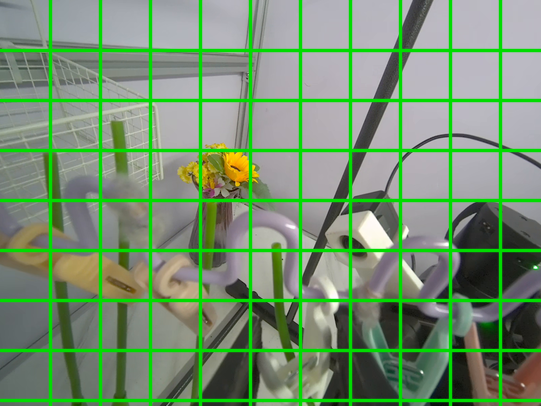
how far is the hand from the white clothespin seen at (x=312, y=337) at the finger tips 0.6 in.
